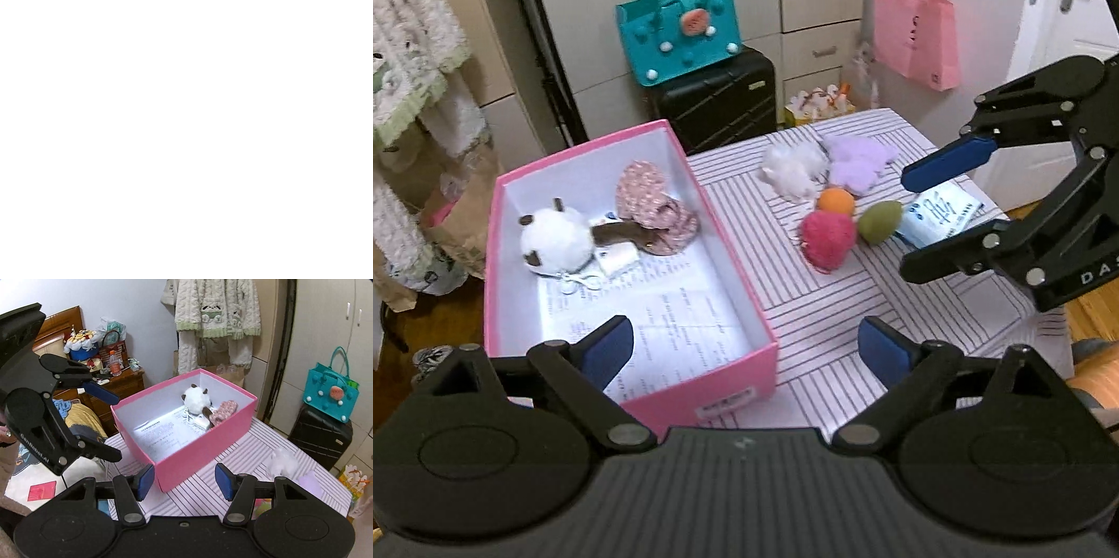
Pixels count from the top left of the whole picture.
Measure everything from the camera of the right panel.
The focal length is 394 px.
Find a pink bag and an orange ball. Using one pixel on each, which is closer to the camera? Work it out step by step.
Pink bag: pixel (916, 37), depth ≈ 96.4 cm
Orange ball: pixel (836, 201), depth ≈ 42.3 cm
Depths: 42.3 < 96.4
Closer: orange ball
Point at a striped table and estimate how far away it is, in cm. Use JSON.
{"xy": [822, 326], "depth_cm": 36.0}
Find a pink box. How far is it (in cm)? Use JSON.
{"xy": [634, 403], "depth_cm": 21.6}
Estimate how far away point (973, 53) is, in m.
0.849
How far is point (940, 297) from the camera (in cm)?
36.5
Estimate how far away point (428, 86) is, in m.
0.664
